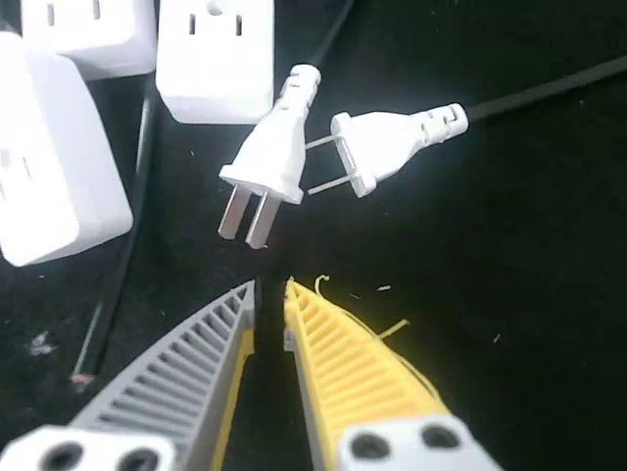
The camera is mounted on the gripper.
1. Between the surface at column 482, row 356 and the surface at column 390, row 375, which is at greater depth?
The surface at column 482, row 356.
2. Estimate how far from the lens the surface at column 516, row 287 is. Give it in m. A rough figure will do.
About 0.14 m.
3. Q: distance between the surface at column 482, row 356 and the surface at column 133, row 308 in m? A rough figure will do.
About 0.11 m.
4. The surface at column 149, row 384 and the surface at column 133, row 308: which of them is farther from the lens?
The surface at column 133, row 308.
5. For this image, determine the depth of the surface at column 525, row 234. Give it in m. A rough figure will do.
About 0.14 m.
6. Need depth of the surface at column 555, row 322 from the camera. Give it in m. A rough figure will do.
About 0.14 m.
